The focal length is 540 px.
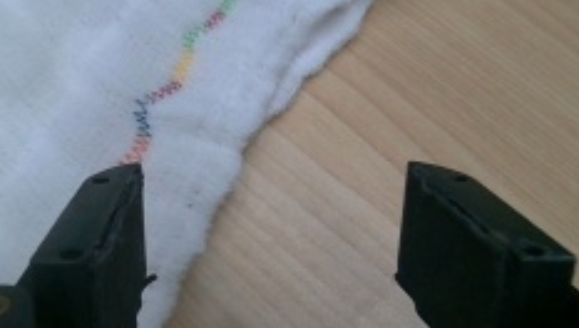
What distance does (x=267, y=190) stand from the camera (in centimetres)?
15.8

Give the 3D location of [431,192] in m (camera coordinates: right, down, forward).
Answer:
(0.023, 0.005, 0.092)

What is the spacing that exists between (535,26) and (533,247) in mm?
178

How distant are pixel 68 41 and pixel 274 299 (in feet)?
0.33

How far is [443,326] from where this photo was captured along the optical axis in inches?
3.46

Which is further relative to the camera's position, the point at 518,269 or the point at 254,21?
the point at 254,21

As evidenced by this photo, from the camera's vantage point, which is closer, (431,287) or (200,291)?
(431,287)

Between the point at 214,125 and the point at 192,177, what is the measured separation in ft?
0.06

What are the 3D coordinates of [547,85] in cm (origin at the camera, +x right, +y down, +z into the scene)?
(9.4, -2.9, 21.0)

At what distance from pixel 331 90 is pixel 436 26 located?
57 millimetres

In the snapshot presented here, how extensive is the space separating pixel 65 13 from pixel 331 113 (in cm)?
9.1

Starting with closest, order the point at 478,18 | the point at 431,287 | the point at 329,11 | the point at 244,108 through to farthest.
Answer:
1. the point at 431,287
2. the point at 244,108
3. the point at 329,11
4. the point at 478,18

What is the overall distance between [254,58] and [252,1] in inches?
0.98

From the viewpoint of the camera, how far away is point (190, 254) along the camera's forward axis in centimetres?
14.1

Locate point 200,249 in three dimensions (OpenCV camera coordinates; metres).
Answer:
(-0.024, 0.023, 0.143)

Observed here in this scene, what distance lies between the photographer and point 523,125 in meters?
0.20

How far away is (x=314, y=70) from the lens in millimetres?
184

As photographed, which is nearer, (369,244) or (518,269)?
(518,269)

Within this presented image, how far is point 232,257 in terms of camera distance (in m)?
0.15

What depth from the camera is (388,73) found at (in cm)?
19.3

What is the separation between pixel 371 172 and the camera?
17.1 cm

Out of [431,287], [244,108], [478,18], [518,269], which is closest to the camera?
[518,269]

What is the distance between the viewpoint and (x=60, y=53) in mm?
157
